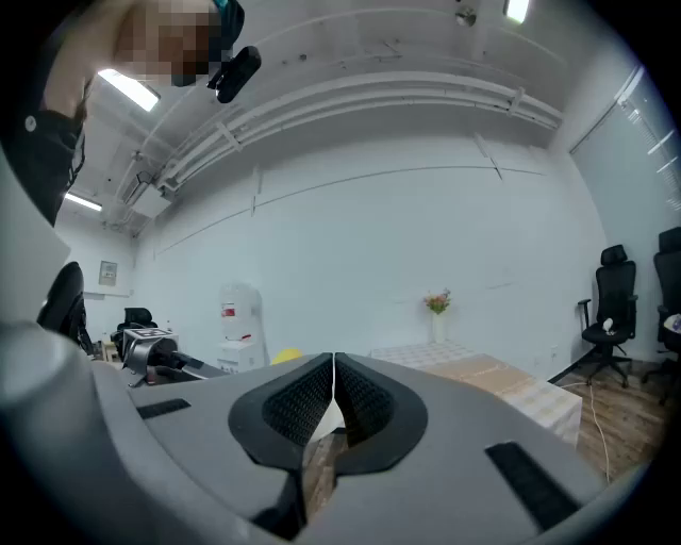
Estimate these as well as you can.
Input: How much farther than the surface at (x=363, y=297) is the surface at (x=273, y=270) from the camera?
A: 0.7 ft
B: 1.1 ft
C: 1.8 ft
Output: A: 0.7 ft
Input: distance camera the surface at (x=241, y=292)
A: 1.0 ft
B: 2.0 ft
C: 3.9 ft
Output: C: 3.9 ft
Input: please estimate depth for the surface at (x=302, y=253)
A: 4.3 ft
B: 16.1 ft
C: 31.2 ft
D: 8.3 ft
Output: A: 4.3 ft
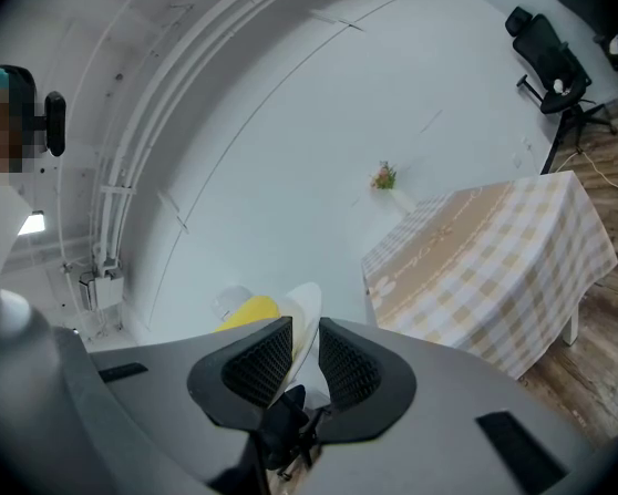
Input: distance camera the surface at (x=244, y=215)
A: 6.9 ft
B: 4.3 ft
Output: B: 4.3 ft
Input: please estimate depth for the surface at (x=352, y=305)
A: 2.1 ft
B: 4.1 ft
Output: B: 4.1 ft
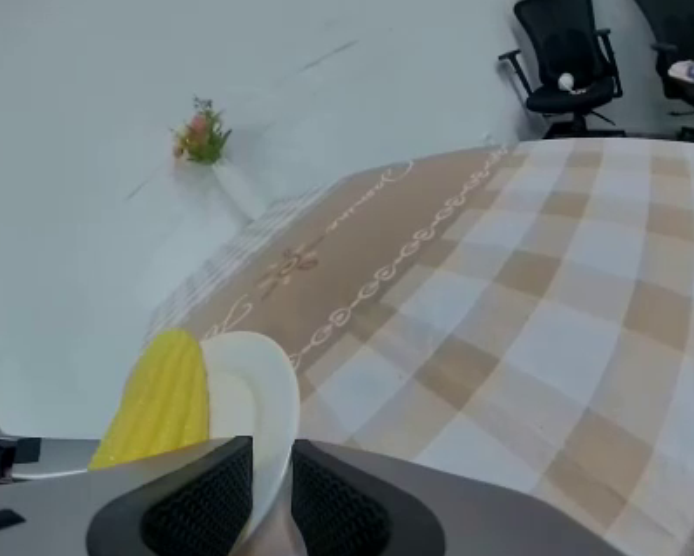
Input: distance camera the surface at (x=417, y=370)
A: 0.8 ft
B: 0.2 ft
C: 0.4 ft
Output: C: 0.4 ft
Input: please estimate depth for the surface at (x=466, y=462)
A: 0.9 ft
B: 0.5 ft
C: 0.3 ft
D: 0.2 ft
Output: C: 0.3 ft
